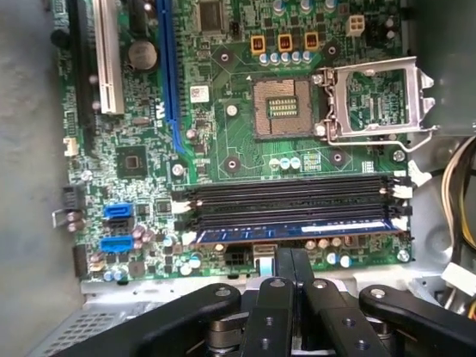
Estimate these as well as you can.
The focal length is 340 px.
To grasp the bare processor socket, the gripper must open about 3.9 cm.
The photo places the ram at a depth of 22.9 cm.
The photo places the bare processor socket at a depth of 23.9 cm.
